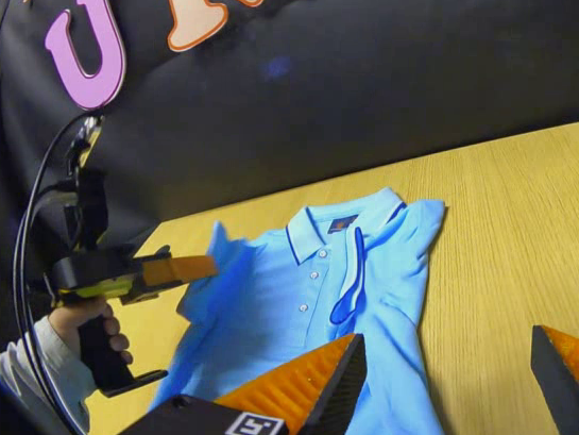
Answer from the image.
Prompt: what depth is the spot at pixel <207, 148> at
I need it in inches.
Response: 24 inches.

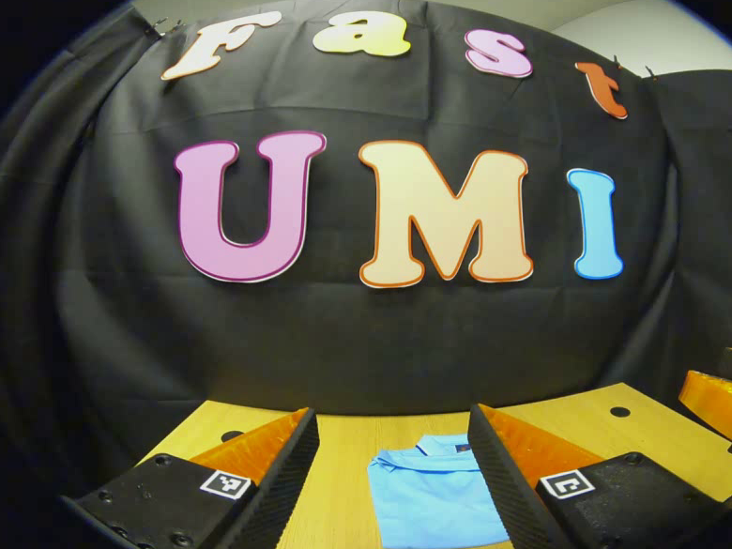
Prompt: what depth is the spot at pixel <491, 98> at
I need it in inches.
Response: 20 inches.

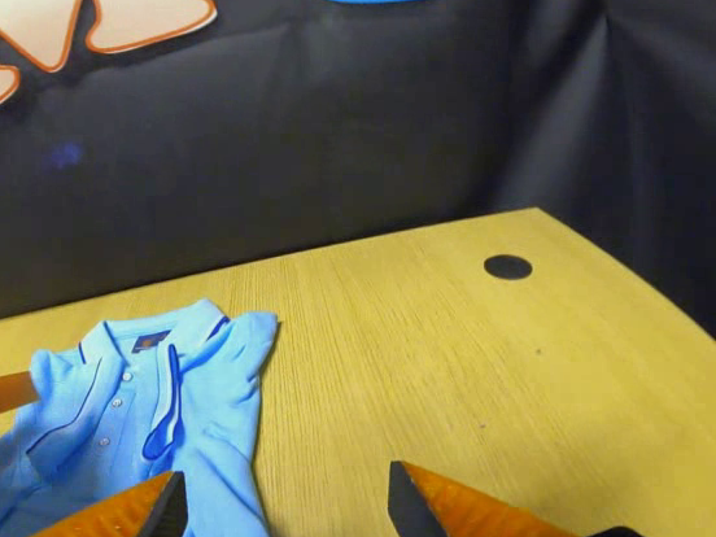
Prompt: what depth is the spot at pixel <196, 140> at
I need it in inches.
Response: 17 inches.

